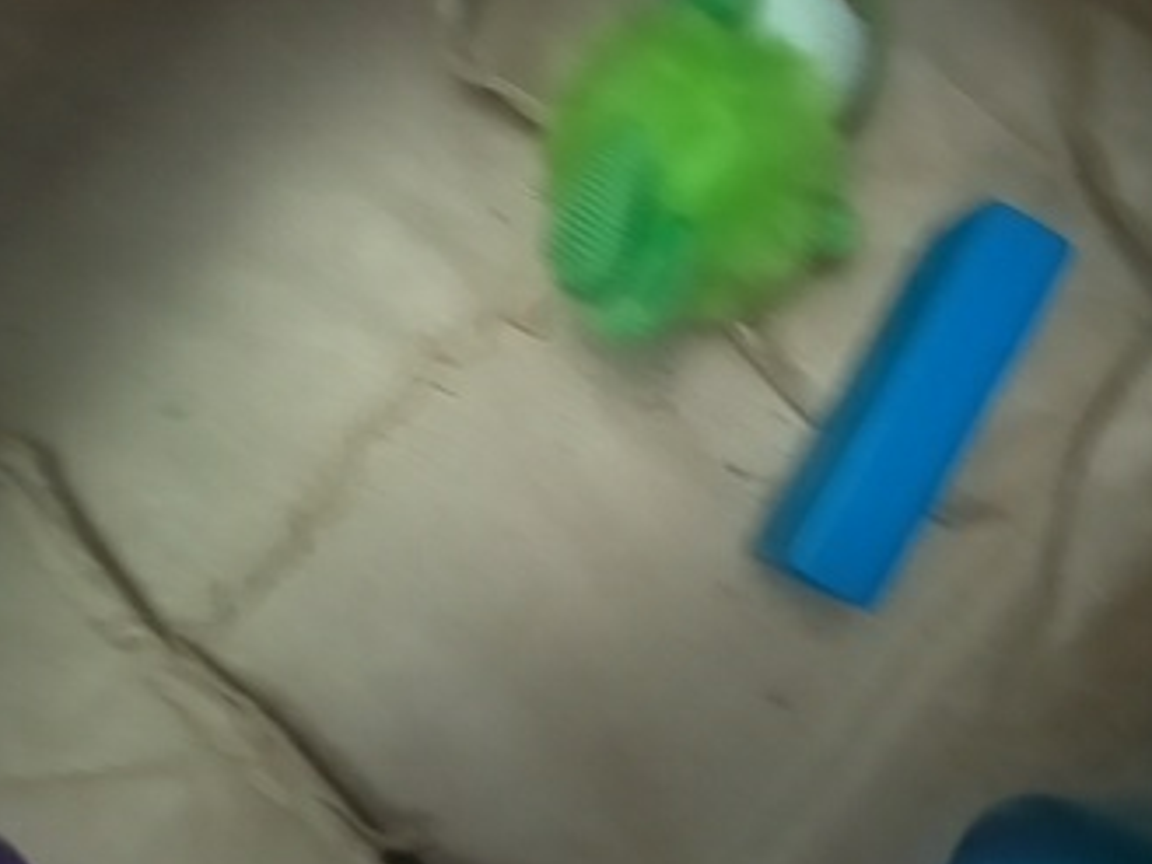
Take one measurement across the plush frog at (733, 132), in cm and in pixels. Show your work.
Physical size ≈ 4.7 cm
Edge pixels: (547, 132), (849, 132)
Size in pixels = 849 − 547 = 302 px
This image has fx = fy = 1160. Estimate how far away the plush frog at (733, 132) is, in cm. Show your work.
Distance from the camera = focal length × physical size ÷ size in pixels = 1160 × 4.7 ÷ 302 = 18.1 cm
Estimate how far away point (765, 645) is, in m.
0.201
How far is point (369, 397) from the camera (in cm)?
20.7
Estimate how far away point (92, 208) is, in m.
0.210
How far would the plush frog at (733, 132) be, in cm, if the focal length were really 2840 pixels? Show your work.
Distance from the camera = focal length × physical size ÷ size in pixels = 2840 × 4.7 ÷ 302 = 44.2 cm
